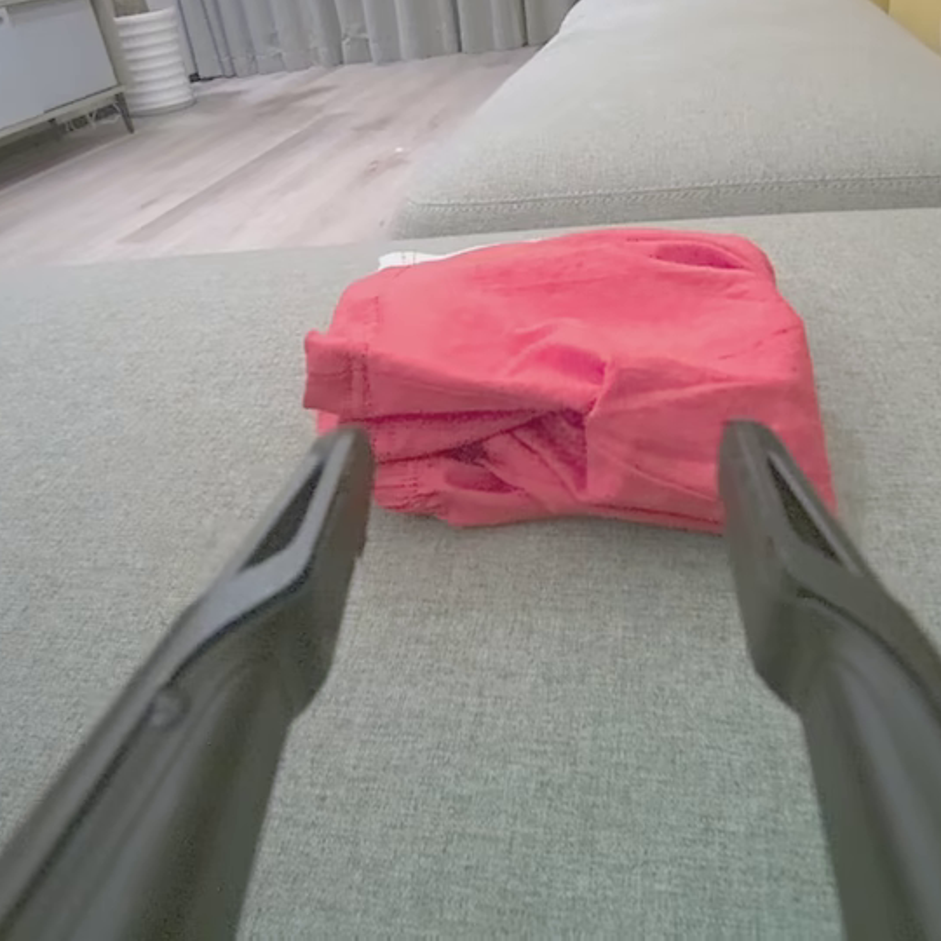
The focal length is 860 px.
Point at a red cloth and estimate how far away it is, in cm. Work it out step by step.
Pixel: (542, 368)
Opposite edges: (307, 379), (812, 379)
Apparent span = 812 - 307 = 505 px
Actual span ≈ 14.4 cm
Depth = focal length · actual span / apparent span = 860 · 14.4 / 505 = 24.5 cm
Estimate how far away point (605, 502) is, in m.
0.231
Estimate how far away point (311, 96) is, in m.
3.296
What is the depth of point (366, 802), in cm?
19.6
